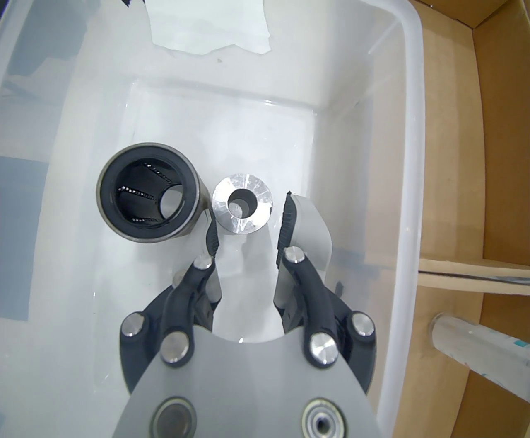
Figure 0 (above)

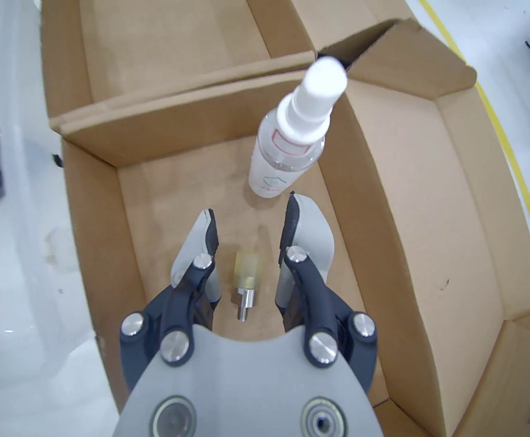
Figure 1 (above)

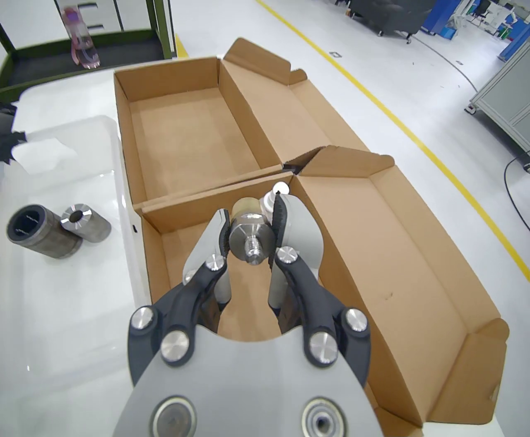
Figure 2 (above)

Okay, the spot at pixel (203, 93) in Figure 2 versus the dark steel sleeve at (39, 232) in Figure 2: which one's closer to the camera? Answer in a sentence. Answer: Between the spot at pixel (203, 93) in Figure 2 and the dark steel sleeve at (39, 232) in Figure 2, the lens is nearest to the dark steel sleeve at (39, 232) in Figure 2.
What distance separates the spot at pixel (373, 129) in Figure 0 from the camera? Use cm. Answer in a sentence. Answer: The distance between the lens and the spot at pixel (373, 129) in Figure 0 is 11.4 centimetres.
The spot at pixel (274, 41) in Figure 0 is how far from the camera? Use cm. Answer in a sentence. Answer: Relative to the camera, the spot at pixel (274, 41) in Figure 0 sits at a depth of 12.6 centimetres.
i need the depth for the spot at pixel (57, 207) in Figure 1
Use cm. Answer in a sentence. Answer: Seen from the camera, the spot at pixel (57, 207) in Figure 1 lies at a depth of 19.0 centimetres.
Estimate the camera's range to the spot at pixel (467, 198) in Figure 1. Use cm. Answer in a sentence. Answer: The camera sees the spot at pixel (467, 198) in Figure 1 at a depth of 23.1 centimetres.
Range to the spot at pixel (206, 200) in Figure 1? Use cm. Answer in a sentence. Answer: The picture puts the spot at pixel (206, 200) in Figure 1 at a depth of 20.0 centimetres.
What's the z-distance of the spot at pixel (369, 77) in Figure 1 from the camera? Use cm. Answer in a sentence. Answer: The depth of the spot at pixel (369, 77) in Figure 1 is 16.8 centimetres.
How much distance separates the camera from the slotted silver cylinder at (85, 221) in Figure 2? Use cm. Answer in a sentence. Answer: The depth of the slotted silver cylinder at (85, 221) in Figure 2 is 24.7 centimetres.
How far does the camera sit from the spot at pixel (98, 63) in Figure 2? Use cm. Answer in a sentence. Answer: The camera sees the spot at pixel (98, 63) in Figure 2 at a depth of 77.9 centimetres.
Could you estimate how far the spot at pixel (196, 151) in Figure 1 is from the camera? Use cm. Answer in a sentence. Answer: From the lens, the spot at pixel (196, 151) in Figure 1 is about 20.5 centimetres away.
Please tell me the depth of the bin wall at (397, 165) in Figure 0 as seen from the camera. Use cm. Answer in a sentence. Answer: The range from the camera to the bin wall at (397, 165) in Figure 0 is 9.4 centimetres.
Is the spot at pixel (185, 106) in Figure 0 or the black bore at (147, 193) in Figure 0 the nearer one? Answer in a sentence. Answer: From the camera's viewpoint, the closer of the spot at pixel (185, 106) in Figure 0 and the black bore at (147, 193) in Figure 0 is the black bore at (147, 193) in Figure 0.
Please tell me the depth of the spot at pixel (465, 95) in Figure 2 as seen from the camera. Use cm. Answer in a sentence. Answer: The camera is separated from the spot at pixel (465, 95) in Figure 2 by 215.5 centimetres.
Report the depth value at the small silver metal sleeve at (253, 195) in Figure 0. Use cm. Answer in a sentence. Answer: The camera sees the small silver metal sleeve at (253, 195) in Figure 0 at a depth of 12.6 centimetres.
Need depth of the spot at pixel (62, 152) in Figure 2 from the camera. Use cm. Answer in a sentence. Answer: From the lens, the spot at pixel (62, 152) in Figure 2 is about 27.6 centimetres away.
